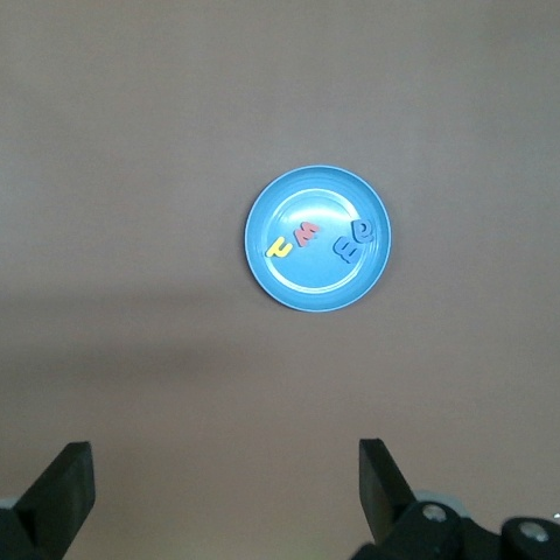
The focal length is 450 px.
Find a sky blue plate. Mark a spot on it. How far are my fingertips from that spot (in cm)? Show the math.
Where the fingertips would meet: pixel (226, 446), depth ≈ 16.4 cm
Sky blue plate: pixel (317, 233), depth ≈ 62.5 cm
Forward = object depth − fingertip depth = 62.5 − 16.4 = 46.1 cm
Right of the fingertips ≈ 9.5 cm
Down from the fingertips ≈ -12.6 cm
Total distance = √(forward² + right² + down²) = √(46.1² + 9.5² + (-12.6)²) = 48.7 cm
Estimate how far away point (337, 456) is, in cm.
66.9
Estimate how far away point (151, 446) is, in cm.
66.2
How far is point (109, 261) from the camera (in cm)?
62.9
